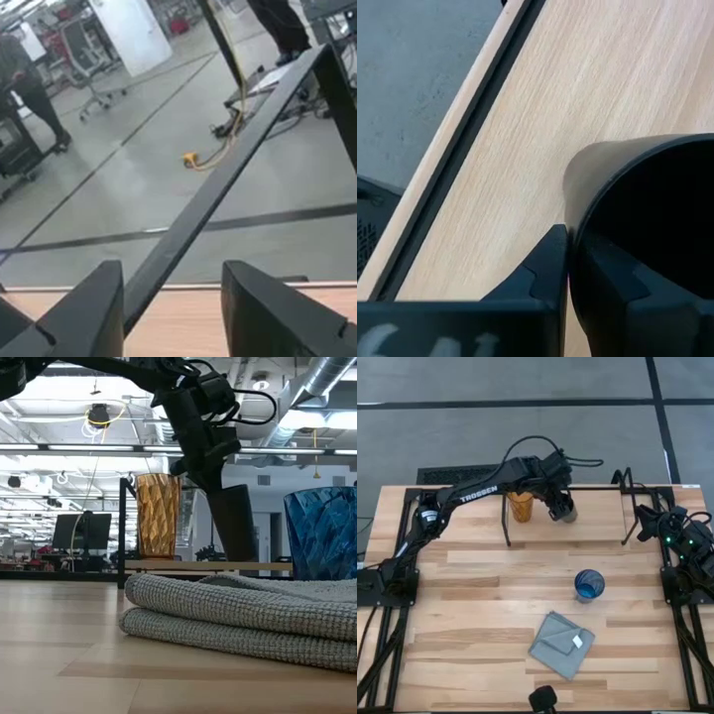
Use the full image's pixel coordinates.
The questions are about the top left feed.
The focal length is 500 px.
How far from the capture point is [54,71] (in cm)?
472.9

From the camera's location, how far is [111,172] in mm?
3686

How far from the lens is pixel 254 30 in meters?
3.887

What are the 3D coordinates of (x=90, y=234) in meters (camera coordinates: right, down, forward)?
(-0.515, 0.322, 2.870)

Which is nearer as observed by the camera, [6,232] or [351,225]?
[351,225]

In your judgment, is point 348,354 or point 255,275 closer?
point 348,354

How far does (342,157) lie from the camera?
2.277 metres

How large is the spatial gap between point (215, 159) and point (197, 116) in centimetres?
89.7

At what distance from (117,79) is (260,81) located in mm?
1953

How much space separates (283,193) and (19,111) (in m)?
3.058

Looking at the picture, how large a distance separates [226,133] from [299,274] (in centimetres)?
161.8

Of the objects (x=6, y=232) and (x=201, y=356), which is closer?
(x=201, y=356)

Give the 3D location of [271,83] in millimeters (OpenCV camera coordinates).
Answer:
(563, -583, 3210)

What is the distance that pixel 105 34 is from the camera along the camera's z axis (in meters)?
4.795

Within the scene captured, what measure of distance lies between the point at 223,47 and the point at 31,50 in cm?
203.3

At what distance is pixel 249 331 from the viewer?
88 millimetres

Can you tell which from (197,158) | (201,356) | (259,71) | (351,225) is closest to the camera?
(201,356)

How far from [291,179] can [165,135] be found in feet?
5.297

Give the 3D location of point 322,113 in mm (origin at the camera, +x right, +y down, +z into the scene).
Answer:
(750, -342, 2764)

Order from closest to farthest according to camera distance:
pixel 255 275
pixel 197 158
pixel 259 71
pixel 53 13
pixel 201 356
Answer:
pixel 255 275 → pixel 201 356 → pixel 197 158 → pixel 259 71 → pixel 53 13

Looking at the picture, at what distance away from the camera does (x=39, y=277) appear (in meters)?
2.763

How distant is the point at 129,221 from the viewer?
2.747 metres

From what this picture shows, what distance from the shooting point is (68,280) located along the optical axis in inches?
100.72
